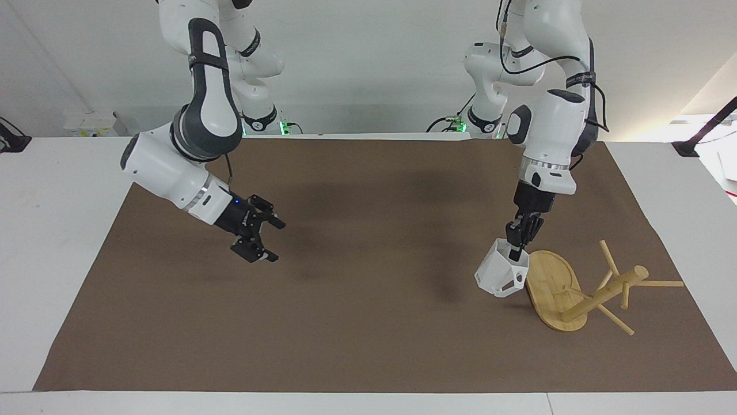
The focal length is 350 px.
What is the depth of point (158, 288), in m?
0.914
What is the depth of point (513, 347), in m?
0.842
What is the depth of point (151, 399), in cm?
76.7
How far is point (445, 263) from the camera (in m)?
0.970
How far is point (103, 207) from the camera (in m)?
1.052
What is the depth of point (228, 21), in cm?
93.5
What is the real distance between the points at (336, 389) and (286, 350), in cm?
14.7
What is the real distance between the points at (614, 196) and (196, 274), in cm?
125.8
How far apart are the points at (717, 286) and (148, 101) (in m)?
2.360
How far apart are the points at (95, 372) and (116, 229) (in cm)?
39.4
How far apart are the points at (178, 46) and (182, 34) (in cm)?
2.7
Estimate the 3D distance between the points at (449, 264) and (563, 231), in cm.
36.8
